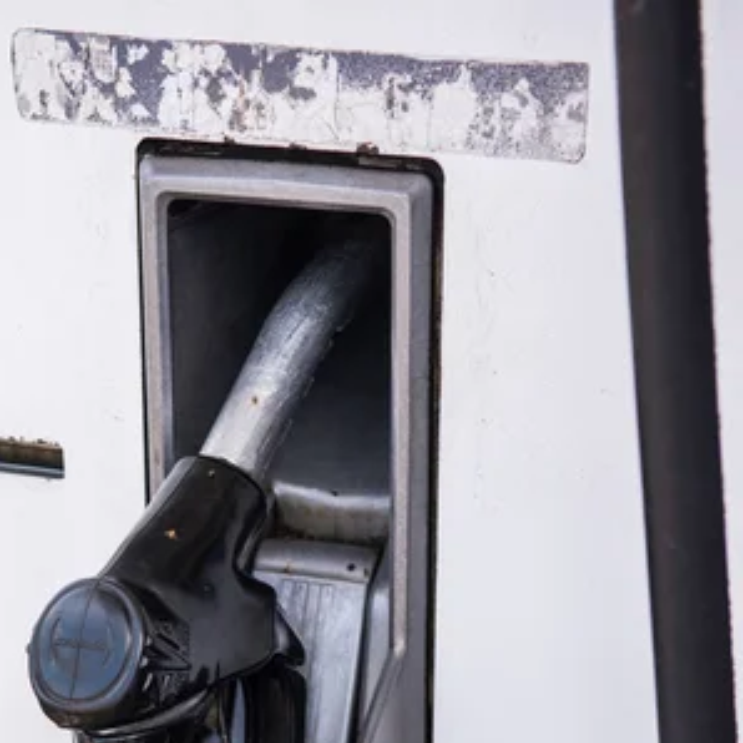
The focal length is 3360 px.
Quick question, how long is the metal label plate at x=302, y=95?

22 centimetres

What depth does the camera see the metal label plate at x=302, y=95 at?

129 centimetres

